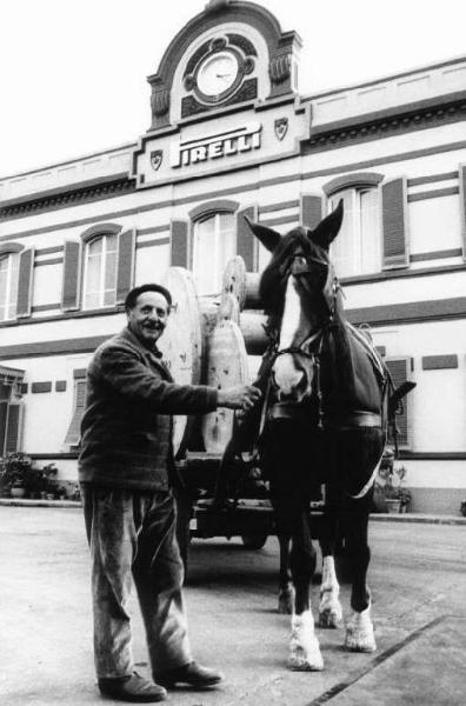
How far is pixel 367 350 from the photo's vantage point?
500cm

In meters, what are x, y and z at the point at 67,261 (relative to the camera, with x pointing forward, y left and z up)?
(21.50, 4.85, 2.67)

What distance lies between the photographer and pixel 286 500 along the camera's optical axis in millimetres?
4137

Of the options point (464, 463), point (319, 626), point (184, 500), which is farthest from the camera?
point (464, 463)

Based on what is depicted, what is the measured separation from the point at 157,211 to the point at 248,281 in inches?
566

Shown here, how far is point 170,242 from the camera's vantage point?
2000 centimetres

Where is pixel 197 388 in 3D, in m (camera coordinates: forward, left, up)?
(3.38, 0.17, -0.17)

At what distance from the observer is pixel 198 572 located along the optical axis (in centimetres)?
727

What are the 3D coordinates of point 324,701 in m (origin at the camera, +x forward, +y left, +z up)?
(3.25, -0.40, -1.55)

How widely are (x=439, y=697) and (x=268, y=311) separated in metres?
2.16

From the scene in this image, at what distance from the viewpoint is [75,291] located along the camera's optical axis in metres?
21.2

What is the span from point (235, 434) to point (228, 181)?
1467cm

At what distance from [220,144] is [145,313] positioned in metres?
16.9

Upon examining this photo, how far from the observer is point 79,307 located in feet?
69.2

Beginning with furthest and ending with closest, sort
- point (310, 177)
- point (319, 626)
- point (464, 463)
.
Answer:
point (310, 177) > point (464, 463) > point (319, 626)

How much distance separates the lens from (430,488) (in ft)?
50.9

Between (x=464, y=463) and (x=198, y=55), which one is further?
(x=198, y=55)

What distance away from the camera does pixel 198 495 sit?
6.75 meters

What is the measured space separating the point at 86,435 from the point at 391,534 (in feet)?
29.8

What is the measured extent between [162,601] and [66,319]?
1844 cm

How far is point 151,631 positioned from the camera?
352 cm

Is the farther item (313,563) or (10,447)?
(10,447)
